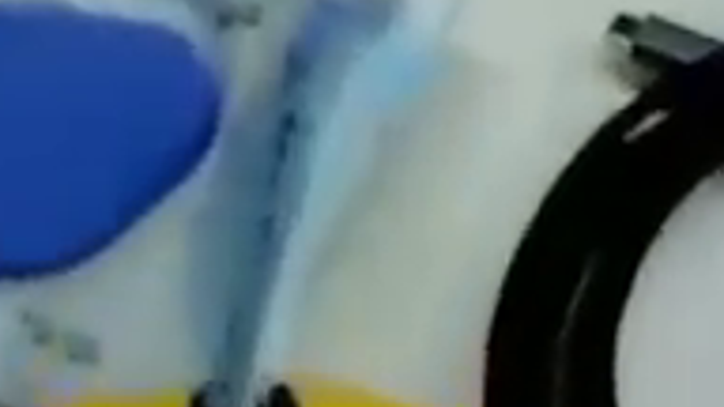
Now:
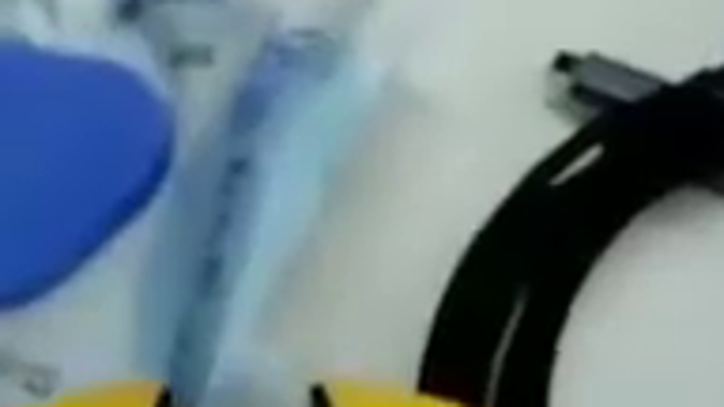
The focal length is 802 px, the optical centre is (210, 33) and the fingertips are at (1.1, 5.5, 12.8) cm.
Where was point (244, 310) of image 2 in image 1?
[299, 272]
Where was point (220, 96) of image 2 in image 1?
[269, 55]
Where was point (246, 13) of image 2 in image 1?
out of view
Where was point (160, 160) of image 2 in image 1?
[207, 121]
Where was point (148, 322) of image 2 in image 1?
[198, 285]
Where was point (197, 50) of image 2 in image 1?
[244, 11]
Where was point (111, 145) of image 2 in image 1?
[154, 107]
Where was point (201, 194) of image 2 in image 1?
[252, 155]
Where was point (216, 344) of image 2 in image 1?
[270, 307]
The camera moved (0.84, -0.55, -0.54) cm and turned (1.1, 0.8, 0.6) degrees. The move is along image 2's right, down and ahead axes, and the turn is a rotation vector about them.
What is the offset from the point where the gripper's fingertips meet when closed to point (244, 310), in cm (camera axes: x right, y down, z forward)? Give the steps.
Same point in image 1: (299, 272)
Lens distortion: small
Corrected for the turn = (299, 272) rotated by (-1.1, -0.8, -0.6) degrees = (291, 288)
Shift in x = 291 - 244 = 47 px
Pixels from centre = 291 - 210 = 81 px
Depth = (focal length · move right - pixels from centre · move ahead) / shift = (802 · 0.84 - 81 · (-0.54)) / 47 = (673.68 - (-43.74)) / 47 = 717.42 / 47 = 15.3 cm
Right of the camera ≈ 0.7 cm
Down from the camera ≈ 5.5 cm
Offset = (right, down, depth) - fingertips = (0.7, 5.5, 15.3) - (1.1, 5.5, 12.8) = (-0.4, 0.0, 2.5) cm
Between the fingers? no
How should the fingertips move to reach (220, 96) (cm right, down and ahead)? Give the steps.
Same point in image 1: (269, 55)
Lens distortion: small
Corrected for the turn = (269, 55) rotated by (-1.1, -0.8, -0.6) degrees = (258, 70)
Shift in x = 258 - 220 = 38 px
Pixels from centre = 258 - 210 = 48 px
Depth = (focal length · move right - pixels from centre · move ahead) / shift = (802 · 0.84 - 48 · (-0.54)) / 38 = (673.68 - (-25.92)) / 38 = 699.6 / 38 = 18.4 cm
Right of the camera = (x - centre x) · depth / focal length = (220 - 210) · 18.4 / 802 = 0.2 cm
Down from the camera = (y - centre y) · depth / focal length = (96 - 33) · 18.4 / 802 = 1.4 cm
Offset = (right, down, depth) - fingertips = (0.2, 1.4, 18.4) - (1.1, 5.5, 12.8) = (-0.9, -4.1, 5.6) cm
Between the fingers? no
